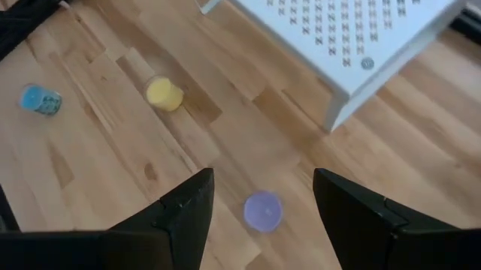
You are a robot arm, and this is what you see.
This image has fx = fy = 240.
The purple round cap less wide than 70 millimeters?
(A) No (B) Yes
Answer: (B) Yes
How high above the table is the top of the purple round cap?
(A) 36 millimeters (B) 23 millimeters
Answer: (A) 36 millimeters
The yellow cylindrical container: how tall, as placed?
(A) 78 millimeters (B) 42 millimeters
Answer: (B) 42 millimeters
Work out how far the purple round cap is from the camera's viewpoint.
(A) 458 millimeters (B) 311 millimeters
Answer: (B) 311 millimeters
